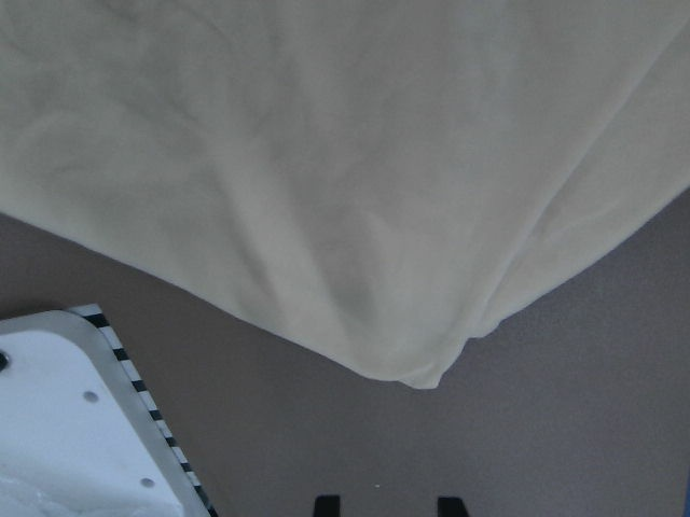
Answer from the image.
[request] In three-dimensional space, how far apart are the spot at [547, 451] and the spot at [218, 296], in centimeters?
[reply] 19 centimeters.
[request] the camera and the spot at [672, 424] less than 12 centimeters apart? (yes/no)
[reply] No.
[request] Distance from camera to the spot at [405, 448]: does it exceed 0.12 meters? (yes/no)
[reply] Yes.
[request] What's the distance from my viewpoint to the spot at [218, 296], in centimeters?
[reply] 21 centimeters.
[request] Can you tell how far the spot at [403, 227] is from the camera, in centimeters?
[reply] 20 centimeters.
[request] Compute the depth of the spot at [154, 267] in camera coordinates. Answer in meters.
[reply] 0.21 meters.
